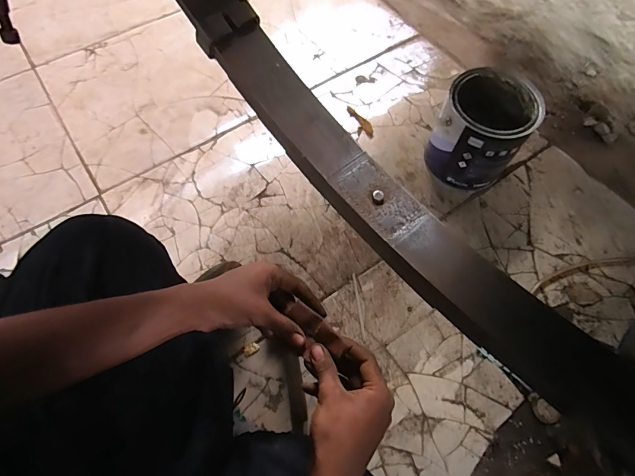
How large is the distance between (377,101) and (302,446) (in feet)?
2.175

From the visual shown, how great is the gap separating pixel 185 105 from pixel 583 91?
2.714ft

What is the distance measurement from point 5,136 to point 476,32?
1024 millimetres

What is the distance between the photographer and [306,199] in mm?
693

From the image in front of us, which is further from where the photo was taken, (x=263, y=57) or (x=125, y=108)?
(x=125, y=108)

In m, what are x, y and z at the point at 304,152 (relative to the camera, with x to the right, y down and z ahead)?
(-0.014, -0.096, 0.419)

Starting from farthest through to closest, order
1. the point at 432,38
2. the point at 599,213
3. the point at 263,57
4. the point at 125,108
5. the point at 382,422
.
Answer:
the point at 432,38 > the point at 125,108 > the point at 599,213 > the point at 263,57 > the point at 382,422

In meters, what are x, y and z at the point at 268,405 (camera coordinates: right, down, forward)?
(-0.071, 0.243, 0.541)

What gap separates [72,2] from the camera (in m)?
0.895

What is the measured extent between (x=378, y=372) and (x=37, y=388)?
32.1 centimetres

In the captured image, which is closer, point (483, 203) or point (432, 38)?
point (483, 203)

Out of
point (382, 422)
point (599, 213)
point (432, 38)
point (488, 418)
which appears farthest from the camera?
point (432, 38)

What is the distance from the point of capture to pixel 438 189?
2.253 ft

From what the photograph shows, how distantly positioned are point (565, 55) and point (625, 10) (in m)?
0.263

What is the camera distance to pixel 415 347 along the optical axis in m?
0.581

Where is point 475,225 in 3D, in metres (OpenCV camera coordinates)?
(0.282, -0.022, 0.663)

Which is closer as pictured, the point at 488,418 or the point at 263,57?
the point at 263,57

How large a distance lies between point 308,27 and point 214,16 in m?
0.533

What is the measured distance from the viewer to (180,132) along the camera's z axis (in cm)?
74.9

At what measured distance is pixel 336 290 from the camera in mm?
623

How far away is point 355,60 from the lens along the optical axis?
0.838 meters

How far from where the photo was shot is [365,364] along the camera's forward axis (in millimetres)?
394

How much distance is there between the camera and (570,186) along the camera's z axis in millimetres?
682
